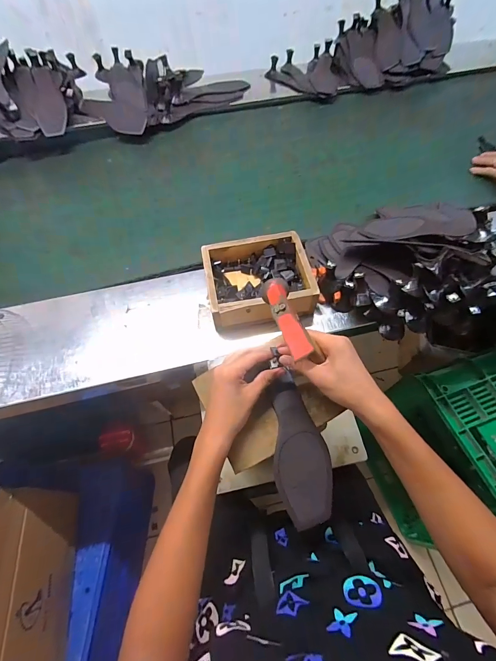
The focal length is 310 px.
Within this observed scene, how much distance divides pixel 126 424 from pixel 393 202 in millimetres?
1124

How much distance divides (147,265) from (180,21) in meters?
1.463

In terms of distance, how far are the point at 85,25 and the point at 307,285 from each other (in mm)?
1666

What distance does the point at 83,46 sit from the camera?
137.4cm

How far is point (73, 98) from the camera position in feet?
2.799

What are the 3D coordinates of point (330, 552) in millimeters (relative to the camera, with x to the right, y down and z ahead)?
(112, 302, 423)

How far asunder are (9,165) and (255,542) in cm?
104.3

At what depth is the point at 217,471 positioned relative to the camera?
38.8 centimetres

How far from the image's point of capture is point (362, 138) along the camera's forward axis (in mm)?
993

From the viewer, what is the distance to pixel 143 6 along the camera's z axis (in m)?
1.361

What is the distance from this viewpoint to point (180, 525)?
35.9 centimetres

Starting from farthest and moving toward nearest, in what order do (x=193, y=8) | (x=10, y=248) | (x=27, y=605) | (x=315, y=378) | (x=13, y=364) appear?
1. (x=193, y=8)
2. (x=10, y=248)
3. (x=27, y=605)
4. (x=13, y=364)
5. (x=315, y=378)

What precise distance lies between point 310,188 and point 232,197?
192mm

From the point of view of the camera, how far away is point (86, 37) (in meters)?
1.357

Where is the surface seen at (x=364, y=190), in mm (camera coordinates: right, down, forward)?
(390, -469, 1038)

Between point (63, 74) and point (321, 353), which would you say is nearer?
point (321, 353)

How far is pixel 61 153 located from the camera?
855mm

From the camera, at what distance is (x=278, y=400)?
1.469 ft

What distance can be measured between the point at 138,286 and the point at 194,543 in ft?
1.403

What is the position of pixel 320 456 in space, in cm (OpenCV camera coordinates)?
(9.8, 17.0, 42.0)

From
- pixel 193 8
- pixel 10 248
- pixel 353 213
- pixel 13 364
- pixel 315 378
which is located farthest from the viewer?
pixel 193 8

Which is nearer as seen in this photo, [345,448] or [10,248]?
[345,448]

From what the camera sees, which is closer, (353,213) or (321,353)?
(321,353)
